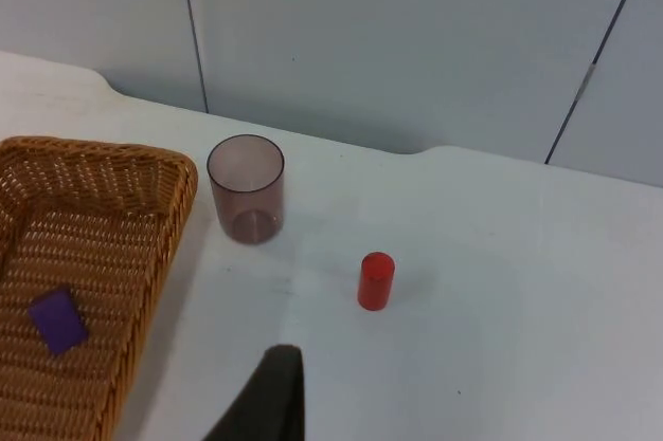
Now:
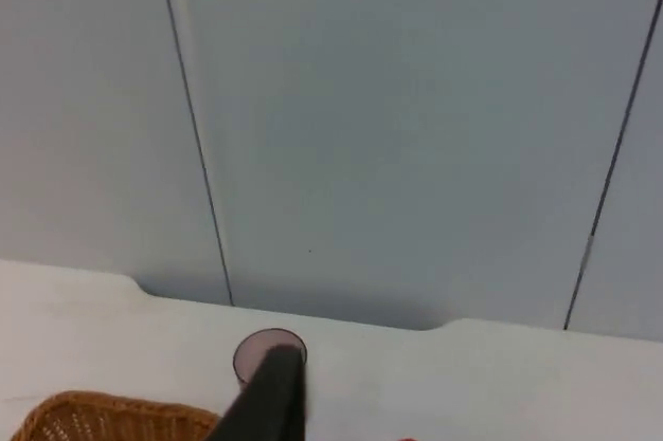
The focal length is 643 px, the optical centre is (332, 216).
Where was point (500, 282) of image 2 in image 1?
[489, 109]
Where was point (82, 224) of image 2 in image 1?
[45, 6]
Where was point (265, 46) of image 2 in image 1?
out of view
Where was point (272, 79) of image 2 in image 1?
out of view
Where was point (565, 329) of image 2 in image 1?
[546, 163]
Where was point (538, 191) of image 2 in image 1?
[548, 8]
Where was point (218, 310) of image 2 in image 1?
[193, 115]
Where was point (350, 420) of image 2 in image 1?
[322, 232]
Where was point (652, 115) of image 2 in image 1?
out of view
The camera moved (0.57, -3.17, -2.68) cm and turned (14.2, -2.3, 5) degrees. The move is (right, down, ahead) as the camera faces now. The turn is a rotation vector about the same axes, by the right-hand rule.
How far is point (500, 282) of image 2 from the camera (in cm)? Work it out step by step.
Match in image 1: (489, 109)
Lens distortion: small
Corrected for the turn = (489, 109) rotated by (-14.2, 2.3, -5) degrees = (512, 255)
Parallax in y = 255 - 282 = -27 px
Pixels from centre = 255 - 216 = 39 px
Depth = (focal length * move down - pixels from centre * move ahead) / parallax = (643 * (-3.17) - 39 * (-2.68)) / (-27) = (-2038.31 - (-104.52)) / (-27) = -1933.79 / (-27) = 71.6 cm
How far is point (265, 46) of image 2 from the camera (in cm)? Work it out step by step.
Match in image 1: out of view, so can't triangulate
Depth ≈ 58.7 cm
